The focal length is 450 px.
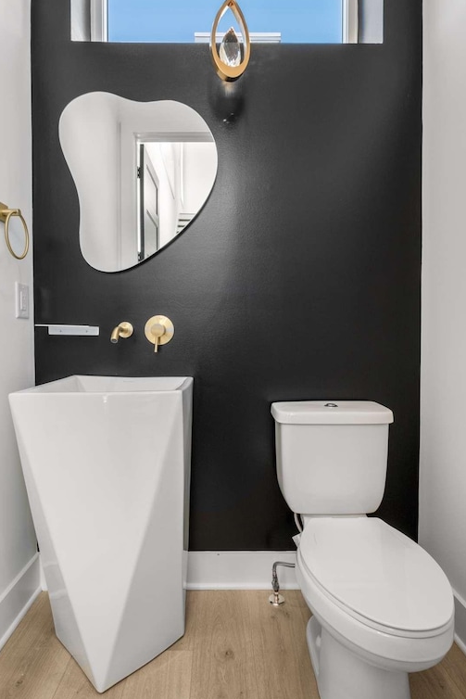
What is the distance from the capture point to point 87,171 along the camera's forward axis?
167 cm

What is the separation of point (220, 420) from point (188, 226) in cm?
72

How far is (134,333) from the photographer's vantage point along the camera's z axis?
1.67m

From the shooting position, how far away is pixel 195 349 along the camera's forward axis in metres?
1.68

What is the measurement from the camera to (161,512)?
47.6 inches

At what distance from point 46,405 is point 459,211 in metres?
1.37

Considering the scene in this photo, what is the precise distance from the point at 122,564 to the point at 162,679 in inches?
14.8

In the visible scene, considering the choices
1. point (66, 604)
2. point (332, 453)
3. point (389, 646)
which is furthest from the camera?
point (332, 453)

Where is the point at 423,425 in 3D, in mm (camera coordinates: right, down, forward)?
(703, 279, 1692)

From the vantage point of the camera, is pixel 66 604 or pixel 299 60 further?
pixel 299 60

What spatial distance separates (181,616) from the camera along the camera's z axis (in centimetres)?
137

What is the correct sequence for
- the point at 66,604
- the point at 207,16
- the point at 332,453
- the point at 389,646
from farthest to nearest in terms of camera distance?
the point at 207,16 > the point at 332,453 > the point at 66,604 > the point at 389,646

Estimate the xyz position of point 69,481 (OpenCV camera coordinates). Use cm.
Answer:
(-42, 34, 115)

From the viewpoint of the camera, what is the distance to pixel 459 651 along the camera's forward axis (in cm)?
140

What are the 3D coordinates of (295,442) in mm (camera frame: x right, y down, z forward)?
(200, 302, 1471)

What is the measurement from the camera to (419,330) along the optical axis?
1.71m

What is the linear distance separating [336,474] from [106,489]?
2.38ft

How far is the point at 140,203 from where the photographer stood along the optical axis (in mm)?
1661

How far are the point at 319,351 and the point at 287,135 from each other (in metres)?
0.80

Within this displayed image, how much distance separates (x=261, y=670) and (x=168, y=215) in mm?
1489

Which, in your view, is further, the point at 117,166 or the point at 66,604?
the point at 117,166

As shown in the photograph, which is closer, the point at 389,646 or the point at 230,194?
the point at 389,646

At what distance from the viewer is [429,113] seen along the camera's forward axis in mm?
1660
